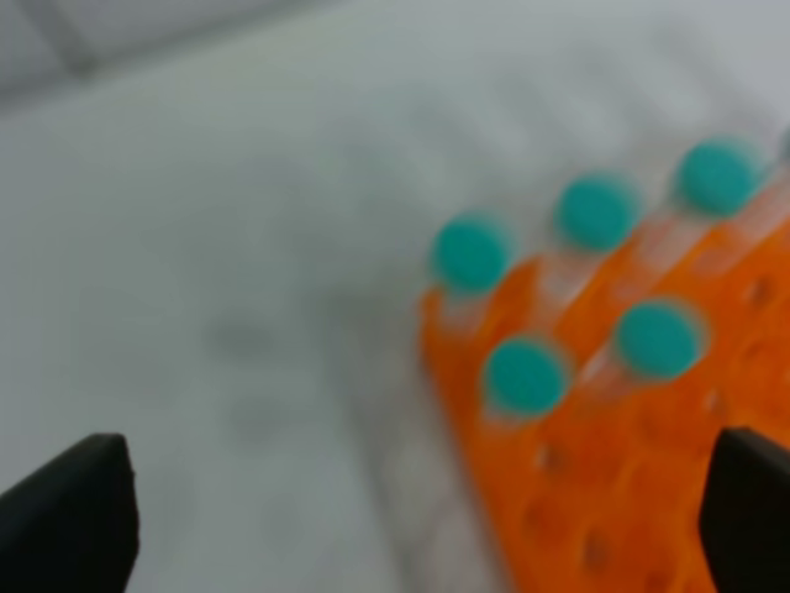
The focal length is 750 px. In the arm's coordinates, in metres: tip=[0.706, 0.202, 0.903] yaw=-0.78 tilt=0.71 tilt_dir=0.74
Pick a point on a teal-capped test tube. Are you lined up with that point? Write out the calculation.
Teal-capped test tube: pixel (473, 247)
Going straight down, the gripper lands at: (393, 513)
Error right in the picture: about 0.022 m
Error up in the picture: about 0.072 m
Picture right, in the arm's axes = (cos(yaw), sin(yaw)) = (cos(-0.78), sin(-0.78)) = (0.711, -0.703)
Picture up, in the arm's axes = (-sin(yaw), cos(yaw)) = (0.703, 0.711)
Move = error right * picture right + error up * picture up = 0.022 * (0.711, -0.703) + 0.072 * (0.703, 0.711) = (0.066, 0.036) m
Goal = tip + move = (0.706, 0.202) + (0.066, 0.036) = (0.772, 0.238) m
Length of the move = sqrt(0.066^2 + 0.036^2) = 0.075 m
Lined up (within 0.02 m)? 0.075 >= 0.02, so no
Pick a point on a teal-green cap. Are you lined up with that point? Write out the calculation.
Teal-green cap: pixel (659, 336)
Going straight down, the gripper lands at: (393, 513)
Error right in the picture: about 0.064 m
Error up in the picture: about 0.039 m
Picture right, in the arm's axes = (cos(yaw), sin(yaw)) = (cos(-0.78), sin(-0.78)) = (0.711, -0.703)
Picture up, in the arm's axes = (-sin(yaw), cos(yaw)) = (0.703, 0.711)
Move = error right * picture right + error up * picture up = 0.064 * (0.711, -0.703) + 0.039 * (0.703, 0.711) = (0.073, -0.017) m
Goal = tip + move = (0.706, 0.202) + (0.073, -0.017) = (0.779, 0.185) m
Length of the move = sqrt(0.073^2 + (-0.017)^2) = 0.075 m
Lined up (within 0.02 m)? 0.075 >= 0.02, so no
